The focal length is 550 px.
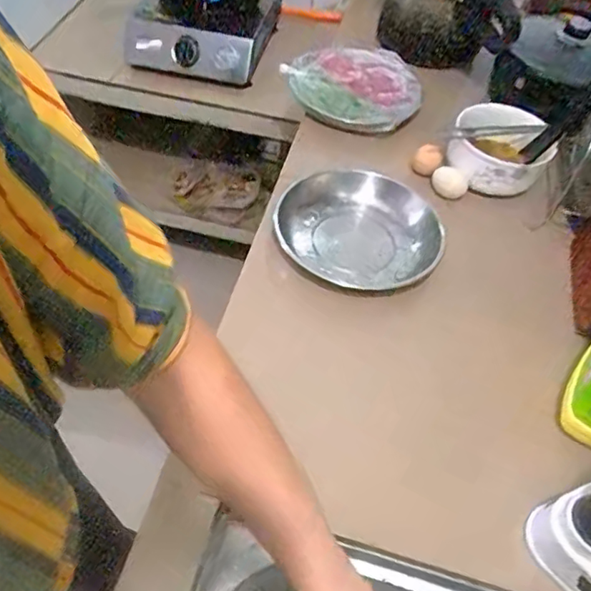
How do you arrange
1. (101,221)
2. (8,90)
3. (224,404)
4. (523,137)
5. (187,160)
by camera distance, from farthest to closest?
(187,160), (523,137), (224,404), (101,221), (8,90)

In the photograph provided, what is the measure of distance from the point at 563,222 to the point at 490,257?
0.343ft

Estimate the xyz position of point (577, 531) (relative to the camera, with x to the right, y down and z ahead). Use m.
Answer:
(0.243, 0.208, 0.496)

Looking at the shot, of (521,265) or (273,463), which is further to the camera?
(521,265)

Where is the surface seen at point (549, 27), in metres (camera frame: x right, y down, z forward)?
(0.417, -0.443, 1.000)

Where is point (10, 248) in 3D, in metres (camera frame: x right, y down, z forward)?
(-0.136, -0.022, 0.249)

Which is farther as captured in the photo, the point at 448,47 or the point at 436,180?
the point at 448,47

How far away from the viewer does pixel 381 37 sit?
4.309 ft

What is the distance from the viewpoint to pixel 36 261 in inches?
10.25

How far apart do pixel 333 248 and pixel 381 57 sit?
45.6 centimetres

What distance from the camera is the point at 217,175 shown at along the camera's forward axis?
5.070ft

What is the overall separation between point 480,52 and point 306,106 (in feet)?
1.096

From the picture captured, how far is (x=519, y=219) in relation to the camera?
85.8 centimetres

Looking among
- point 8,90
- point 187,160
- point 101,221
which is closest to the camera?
point 8,90

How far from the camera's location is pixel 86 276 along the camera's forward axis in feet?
0.924

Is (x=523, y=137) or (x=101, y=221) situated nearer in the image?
(x=101, y=221)

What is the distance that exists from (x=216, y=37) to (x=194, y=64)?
0.245 feet

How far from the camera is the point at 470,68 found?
1.096 meters

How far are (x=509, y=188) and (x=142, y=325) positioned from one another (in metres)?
0.697

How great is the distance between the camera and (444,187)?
2.915 feet

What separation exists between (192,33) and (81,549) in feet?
3.842

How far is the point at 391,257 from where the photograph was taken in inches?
30.93

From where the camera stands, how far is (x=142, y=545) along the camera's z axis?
1.661 ft
